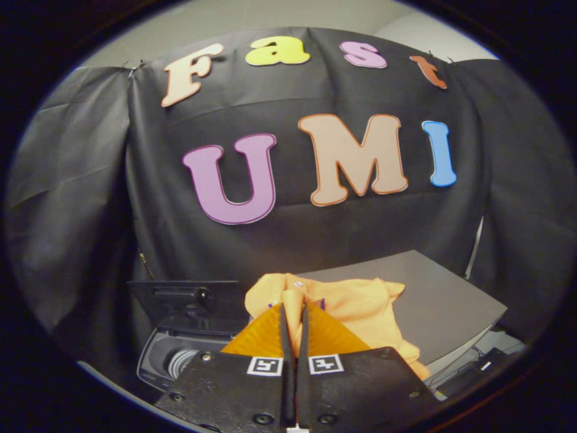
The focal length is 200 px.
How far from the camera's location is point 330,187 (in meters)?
0.60

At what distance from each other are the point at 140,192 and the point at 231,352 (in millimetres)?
723

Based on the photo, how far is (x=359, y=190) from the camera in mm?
600

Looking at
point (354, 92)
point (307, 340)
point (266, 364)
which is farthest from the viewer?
point (354, 92)

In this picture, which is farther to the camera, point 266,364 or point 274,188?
point 274,188

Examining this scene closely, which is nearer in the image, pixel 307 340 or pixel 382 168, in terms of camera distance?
pixel 307 340

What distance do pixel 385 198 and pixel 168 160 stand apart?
756mm

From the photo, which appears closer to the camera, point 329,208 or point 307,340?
point 307,340

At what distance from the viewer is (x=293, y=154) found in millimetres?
572

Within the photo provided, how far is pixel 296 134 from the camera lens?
0.55m

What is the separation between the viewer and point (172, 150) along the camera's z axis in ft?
1.81

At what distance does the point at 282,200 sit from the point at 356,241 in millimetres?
302

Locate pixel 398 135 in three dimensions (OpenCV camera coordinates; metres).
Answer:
(0.368, -0.323, 0.544)

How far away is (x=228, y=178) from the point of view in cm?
59.8

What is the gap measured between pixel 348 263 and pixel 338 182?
1.102 ft

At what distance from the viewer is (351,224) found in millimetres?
634

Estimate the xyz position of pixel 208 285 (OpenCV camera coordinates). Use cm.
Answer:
(-18.7, 18.2, 40.4)

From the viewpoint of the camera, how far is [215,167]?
0.58m

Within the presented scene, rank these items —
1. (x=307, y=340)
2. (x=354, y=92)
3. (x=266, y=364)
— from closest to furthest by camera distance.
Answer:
(x=266, y=364) < (x=307, y=340) < (x=354, y=92)

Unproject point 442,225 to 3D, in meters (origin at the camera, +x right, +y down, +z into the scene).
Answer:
(0.640, 0.037, 0.642)

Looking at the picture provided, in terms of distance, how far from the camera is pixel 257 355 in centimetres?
6.6

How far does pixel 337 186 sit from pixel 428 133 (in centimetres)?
45.0

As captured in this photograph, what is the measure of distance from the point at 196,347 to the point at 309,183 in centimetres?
67.2
